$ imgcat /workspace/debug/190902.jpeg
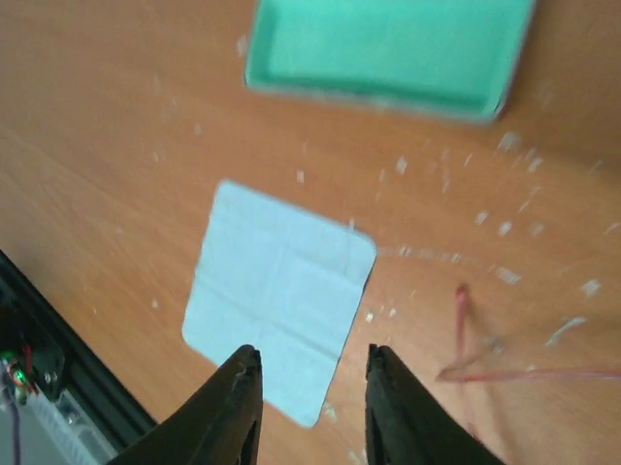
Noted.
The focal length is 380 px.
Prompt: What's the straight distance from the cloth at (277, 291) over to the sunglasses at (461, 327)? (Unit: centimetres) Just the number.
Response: 12.1

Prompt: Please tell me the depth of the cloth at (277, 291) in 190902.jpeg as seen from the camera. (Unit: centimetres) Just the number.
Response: 26.4

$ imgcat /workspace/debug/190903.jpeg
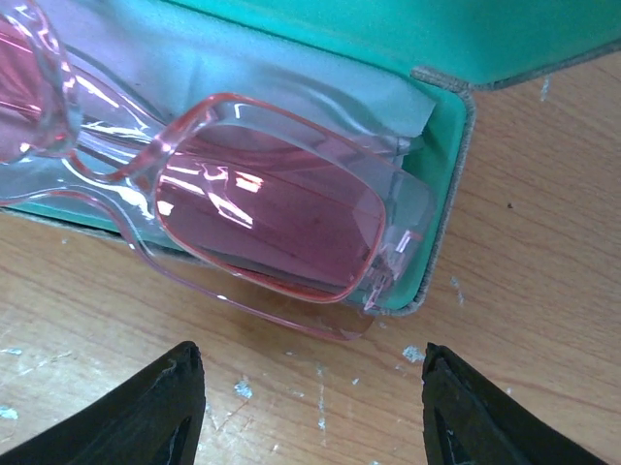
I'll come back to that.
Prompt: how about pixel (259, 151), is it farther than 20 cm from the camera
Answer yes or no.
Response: no

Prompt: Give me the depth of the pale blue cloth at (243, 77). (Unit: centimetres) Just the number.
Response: 9.5

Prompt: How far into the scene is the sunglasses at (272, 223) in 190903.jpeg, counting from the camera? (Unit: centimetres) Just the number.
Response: 8.7

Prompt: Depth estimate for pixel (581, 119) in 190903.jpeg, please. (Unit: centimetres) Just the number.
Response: 12.7

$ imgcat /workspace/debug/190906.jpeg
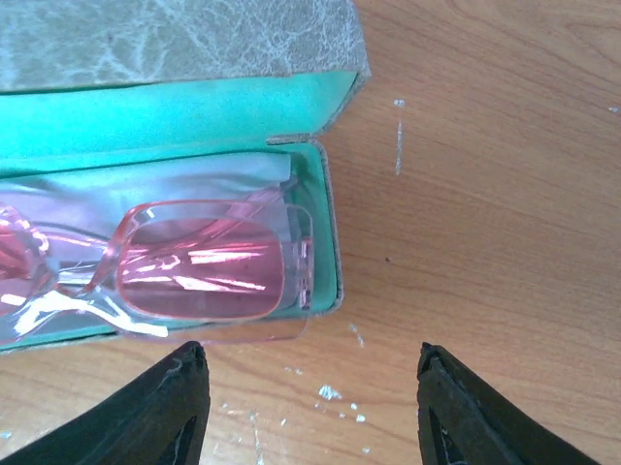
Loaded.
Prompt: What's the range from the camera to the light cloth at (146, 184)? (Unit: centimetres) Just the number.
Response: 12.8

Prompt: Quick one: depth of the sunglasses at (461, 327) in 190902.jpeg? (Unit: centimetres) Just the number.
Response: 20.4

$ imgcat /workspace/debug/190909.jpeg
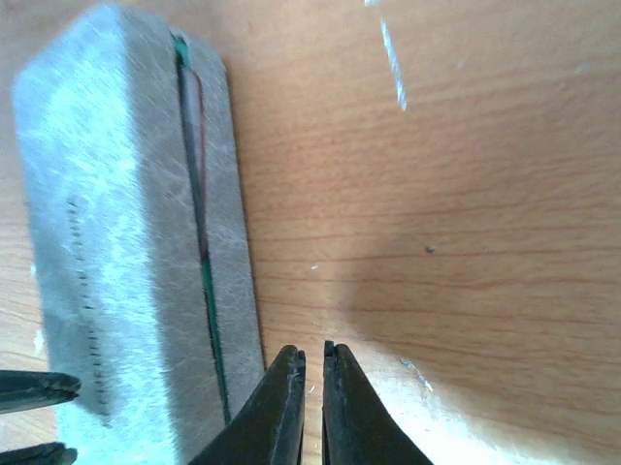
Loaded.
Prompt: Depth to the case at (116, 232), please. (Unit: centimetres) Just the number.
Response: 9.6

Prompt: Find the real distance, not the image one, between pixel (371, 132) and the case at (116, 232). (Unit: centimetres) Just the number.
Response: 7.1

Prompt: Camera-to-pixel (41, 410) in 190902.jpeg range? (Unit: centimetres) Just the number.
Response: 43.4

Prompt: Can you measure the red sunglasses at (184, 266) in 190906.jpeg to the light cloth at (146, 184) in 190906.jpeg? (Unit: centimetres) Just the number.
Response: 3.2

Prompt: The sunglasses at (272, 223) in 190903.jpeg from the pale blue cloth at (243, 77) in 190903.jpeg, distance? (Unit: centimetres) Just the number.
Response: 3.9

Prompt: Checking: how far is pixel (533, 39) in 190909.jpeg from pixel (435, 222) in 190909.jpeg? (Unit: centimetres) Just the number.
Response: 4.5

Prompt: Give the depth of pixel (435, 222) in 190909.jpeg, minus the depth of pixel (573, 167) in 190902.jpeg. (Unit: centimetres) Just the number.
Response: -8.2

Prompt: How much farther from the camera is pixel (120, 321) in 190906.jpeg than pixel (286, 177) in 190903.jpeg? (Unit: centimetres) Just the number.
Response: 3.4

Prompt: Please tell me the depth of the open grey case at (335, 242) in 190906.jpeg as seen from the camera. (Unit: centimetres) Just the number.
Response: 14.3

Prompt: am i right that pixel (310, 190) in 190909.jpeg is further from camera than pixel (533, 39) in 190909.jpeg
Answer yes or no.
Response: yes

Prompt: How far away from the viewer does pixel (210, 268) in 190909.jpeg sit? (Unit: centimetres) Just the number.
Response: 10.5

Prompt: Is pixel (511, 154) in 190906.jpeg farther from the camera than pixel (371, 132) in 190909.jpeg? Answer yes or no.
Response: yes

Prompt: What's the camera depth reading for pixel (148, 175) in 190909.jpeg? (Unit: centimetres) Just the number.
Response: 9.1

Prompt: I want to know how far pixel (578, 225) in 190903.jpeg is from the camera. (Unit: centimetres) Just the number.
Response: 13.0

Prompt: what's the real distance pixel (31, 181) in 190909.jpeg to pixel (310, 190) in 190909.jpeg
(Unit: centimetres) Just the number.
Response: 8.8

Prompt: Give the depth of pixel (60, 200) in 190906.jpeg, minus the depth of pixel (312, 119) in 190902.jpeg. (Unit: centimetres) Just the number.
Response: -12.3

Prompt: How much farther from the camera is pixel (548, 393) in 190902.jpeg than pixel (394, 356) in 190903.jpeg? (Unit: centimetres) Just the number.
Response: 6.0

